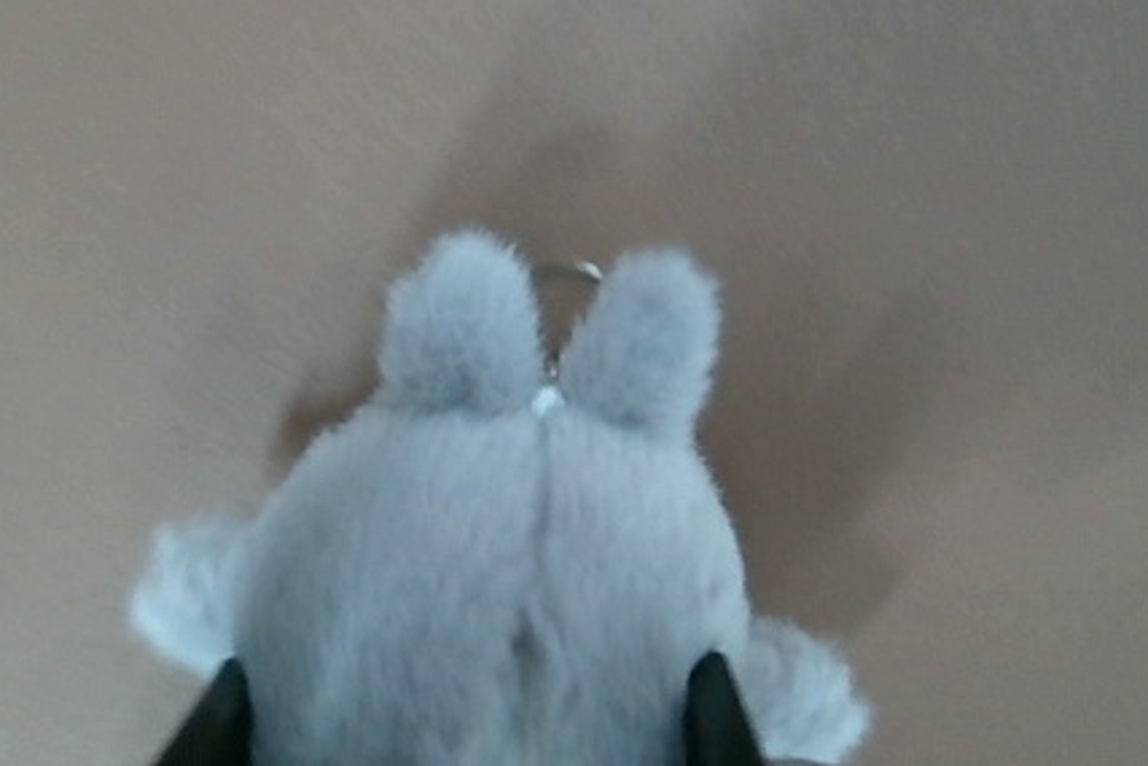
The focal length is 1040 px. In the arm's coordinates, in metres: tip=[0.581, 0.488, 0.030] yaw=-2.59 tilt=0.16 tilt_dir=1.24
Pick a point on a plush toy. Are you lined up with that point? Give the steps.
Plush toy: at (496, 598)
Spot straight below the gripper: (472, 697)
Gap right in the image: about 0.008 m
Gap up in the image: about 0.029 m
Image right, in the arm's axes = (cos(yaw), sin(yaw)) = (cos(-2.59), sin(-2.59)) = (-0.852, -0.524)
Image up, in the arm's axes = (-sin(yaw), cos(yaw)) = (0.524, -0.852)
Move = gap right * image right + gap up * image up = 0.008 * (-0.852, -0.524) + 0.029 * (0.524, -0.852) = (0.008, -0.029) m
New position = tip + move = (0.581, 0.488) + (0.008, -0.029) = (0.589, 0.459) m
Distance to move = sqrt(0.008^2 + (-0.029)^2) = 0.030 m
Lined up (within 0.02 m)? 0.030 >= 0.02, so no
